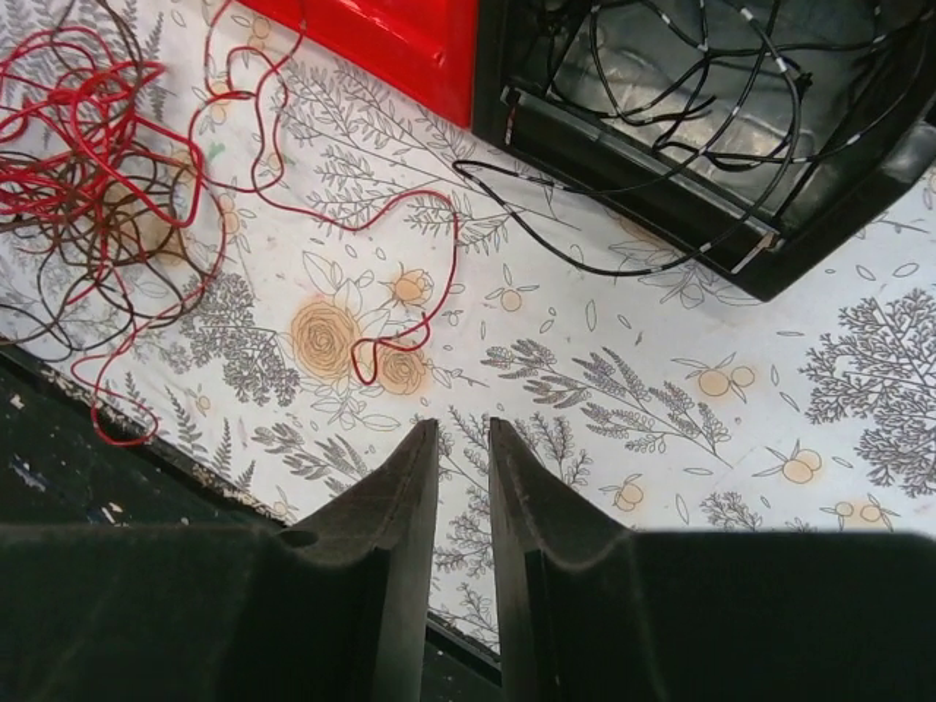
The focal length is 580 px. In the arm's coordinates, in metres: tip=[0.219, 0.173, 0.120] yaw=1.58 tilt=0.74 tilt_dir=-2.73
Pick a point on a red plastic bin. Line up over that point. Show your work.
Red plastic bin: at (414, 44)
Spot straight below the gripper: (550, 354)
Offset right in the image: about -0.039 m
Offset up in the image: about 0.114 m
Image right, in the arm's axes = (cos(yaw), sin(yaw)) = (cos(1.58), sin(1.58)) = (-0.009, 1.000)
Image up, in the arm's axes = (-sin(yaw), cos(yaw)) = (-1.000, -0.009)
Move = offset right * image right + offset up * image up = -0.039 * (-0.009, 1.000) + 0.114 * (-1.000, -0.009) = (-0.114, -0.040) m
Goal = tip + move = (0.219, 0.173) + (-0.114, -0.040) = (0.105, 0.133) m
Distance to move = sqrt((-0.114)^2 + (-0.040)^2) = 0.121 m
Lined up before the move (within 0.02 m)? 0.121 >= 0.02, so no
